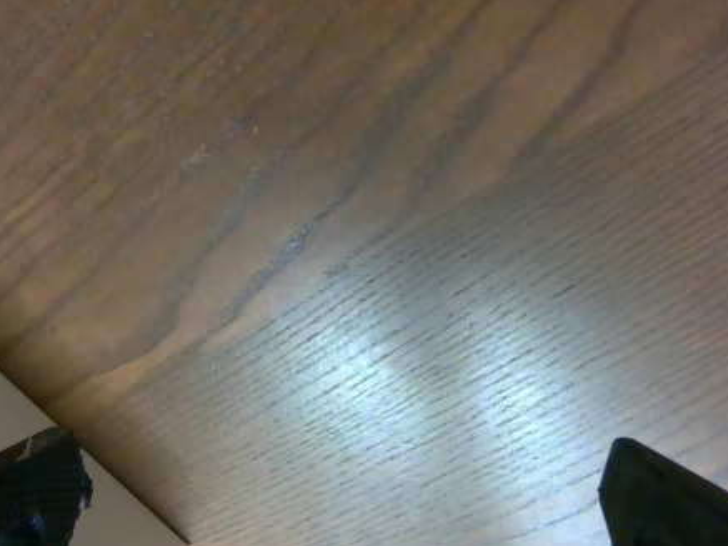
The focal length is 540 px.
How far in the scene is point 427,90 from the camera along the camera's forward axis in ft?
0.589

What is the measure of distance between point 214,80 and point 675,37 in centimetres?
14.7

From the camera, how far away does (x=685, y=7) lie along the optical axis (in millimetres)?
169

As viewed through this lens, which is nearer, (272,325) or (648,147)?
(648,147)

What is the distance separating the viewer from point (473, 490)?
9.99 inches

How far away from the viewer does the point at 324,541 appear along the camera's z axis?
271mm

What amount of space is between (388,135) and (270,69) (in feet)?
0.147

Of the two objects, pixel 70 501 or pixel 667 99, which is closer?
pixel 70 501

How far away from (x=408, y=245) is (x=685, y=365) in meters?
0.124

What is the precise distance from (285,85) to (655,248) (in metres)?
0.144

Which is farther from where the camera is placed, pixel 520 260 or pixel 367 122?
pixel 520 260

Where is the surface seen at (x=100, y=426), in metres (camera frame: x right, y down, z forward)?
(-0.122, 0.071, 0.242)

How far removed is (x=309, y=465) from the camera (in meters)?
0.249

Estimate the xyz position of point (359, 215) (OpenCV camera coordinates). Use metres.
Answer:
(-0.002, -0.021, 0.198)

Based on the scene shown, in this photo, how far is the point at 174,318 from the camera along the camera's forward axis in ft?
0.712

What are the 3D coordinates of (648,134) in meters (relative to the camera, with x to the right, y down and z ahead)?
(0.095, -0.046, 0.185)

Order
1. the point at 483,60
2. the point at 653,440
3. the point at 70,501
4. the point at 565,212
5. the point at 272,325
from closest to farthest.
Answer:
the point at 70,501, the point at 483,60, the point at 565,212, the point at 272,325, the point at 653,440

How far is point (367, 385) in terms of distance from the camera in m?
0.230

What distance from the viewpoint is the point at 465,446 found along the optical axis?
0.798ft

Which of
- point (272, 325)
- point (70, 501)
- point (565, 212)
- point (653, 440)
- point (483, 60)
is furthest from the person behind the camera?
point (653, 440)

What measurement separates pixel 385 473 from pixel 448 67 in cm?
17.7

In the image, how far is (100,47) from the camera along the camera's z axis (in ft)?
0.571

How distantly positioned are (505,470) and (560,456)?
0.98 inches
